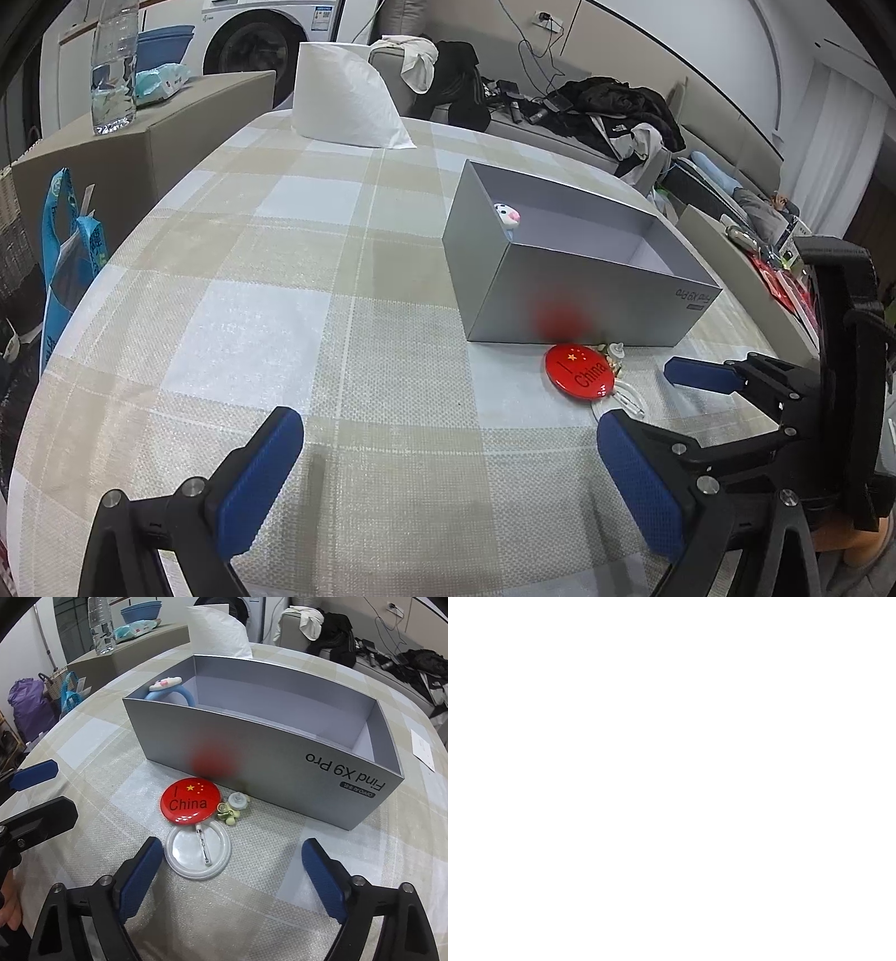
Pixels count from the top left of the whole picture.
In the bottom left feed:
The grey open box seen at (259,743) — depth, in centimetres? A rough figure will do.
10 centimetres
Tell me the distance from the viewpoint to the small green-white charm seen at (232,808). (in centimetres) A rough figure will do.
12 centimetres
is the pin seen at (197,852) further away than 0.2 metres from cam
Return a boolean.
False
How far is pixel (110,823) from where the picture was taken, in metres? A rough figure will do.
0.13 metres
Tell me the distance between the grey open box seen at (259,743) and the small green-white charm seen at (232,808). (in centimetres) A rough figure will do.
5 centimetres
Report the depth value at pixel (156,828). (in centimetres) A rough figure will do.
12 centimetres
